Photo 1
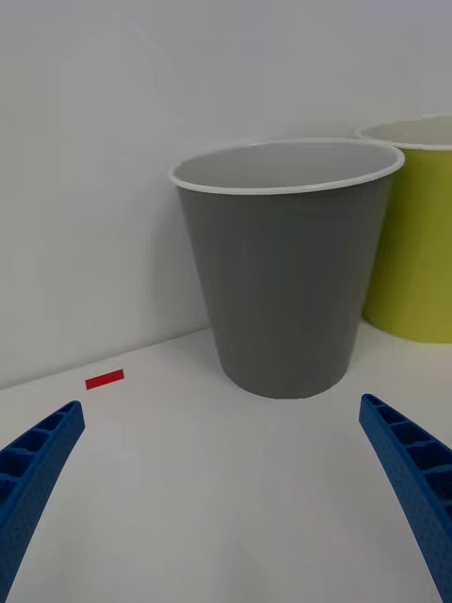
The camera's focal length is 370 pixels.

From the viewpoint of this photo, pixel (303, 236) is 281 millimetres away.
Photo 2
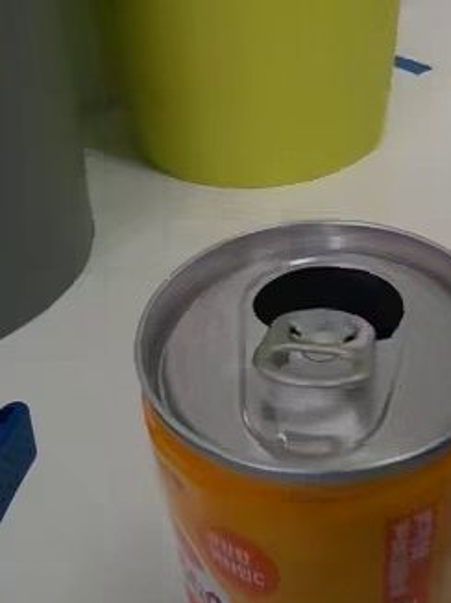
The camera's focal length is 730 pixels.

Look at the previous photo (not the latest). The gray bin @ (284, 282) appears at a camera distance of 310 millimetres.
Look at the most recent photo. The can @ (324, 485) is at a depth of 86 millimetres.
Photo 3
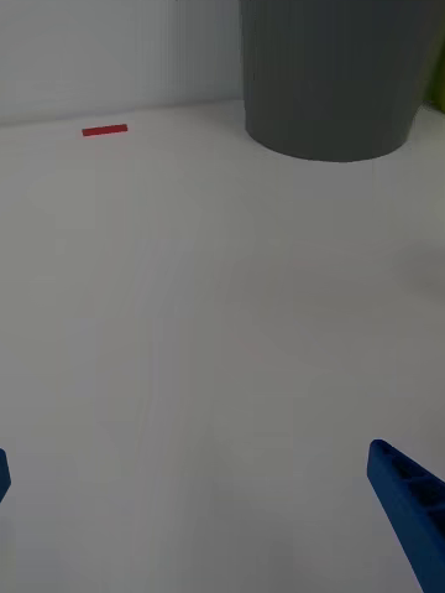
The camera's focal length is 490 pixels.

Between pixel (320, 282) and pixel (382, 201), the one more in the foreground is pixel (320, 282).
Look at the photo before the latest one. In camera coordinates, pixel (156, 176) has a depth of 415 millimetres.
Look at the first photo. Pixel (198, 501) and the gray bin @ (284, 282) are 196 millimetres apart.
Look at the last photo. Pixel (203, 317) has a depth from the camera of 284 millimetres.
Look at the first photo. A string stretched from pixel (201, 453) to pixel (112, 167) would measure 301 millimetres.
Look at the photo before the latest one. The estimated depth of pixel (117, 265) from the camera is 351 millimetres.
